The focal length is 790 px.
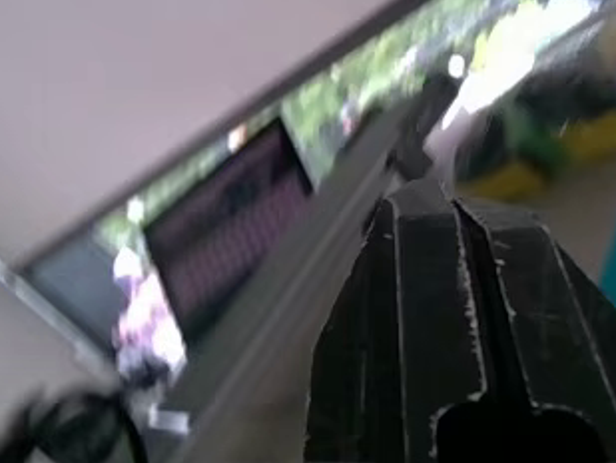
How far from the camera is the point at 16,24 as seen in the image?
123.1cm

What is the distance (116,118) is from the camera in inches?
50.53

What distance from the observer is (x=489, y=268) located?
8.1 centimetres

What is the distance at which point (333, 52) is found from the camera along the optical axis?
3.372 feet

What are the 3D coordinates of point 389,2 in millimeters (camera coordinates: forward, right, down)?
(957, 102, -283)

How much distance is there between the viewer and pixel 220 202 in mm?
1128

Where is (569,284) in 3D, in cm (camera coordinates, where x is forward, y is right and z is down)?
(7.8, 2.7, 0.5)

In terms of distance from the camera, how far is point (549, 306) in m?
0.073

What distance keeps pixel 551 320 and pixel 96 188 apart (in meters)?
1.392

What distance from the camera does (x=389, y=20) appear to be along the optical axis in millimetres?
972

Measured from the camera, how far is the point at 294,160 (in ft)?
3.538

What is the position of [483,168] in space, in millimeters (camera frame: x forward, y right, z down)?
(579, 132, -47)

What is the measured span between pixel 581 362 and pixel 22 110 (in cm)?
139.0

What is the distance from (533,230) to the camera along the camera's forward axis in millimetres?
94
